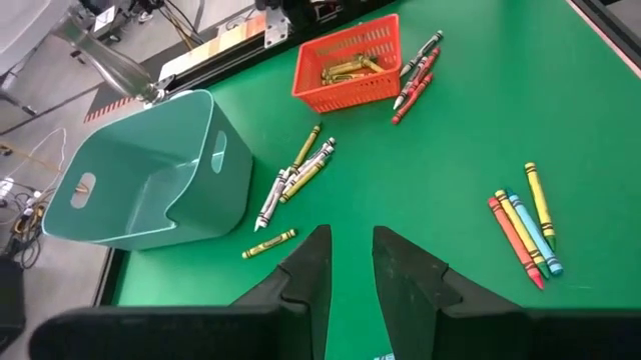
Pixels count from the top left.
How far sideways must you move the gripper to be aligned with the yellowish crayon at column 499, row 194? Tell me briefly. Probably 6 inches right.
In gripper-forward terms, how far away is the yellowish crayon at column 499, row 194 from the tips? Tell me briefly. About 8 inches.
